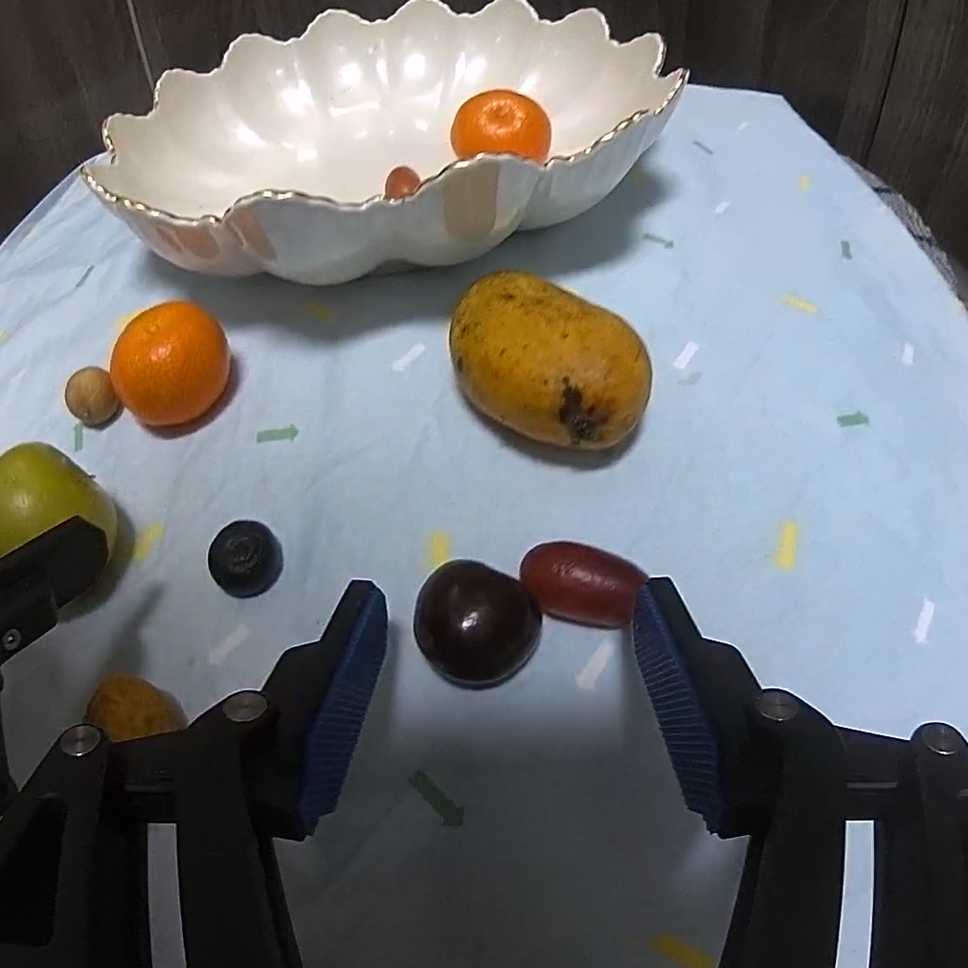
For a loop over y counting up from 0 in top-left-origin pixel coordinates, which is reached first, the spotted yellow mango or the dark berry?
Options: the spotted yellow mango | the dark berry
the spotted yellow mango
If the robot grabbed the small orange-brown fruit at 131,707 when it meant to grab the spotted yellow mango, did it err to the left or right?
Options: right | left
left
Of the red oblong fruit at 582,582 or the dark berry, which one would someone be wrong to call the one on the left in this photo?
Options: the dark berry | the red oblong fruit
the red oblong fruit
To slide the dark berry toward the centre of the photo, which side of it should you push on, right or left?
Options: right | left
left
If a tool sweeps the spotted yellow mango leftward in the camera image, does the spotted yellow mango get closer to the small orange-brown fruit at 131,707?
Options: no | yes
yes
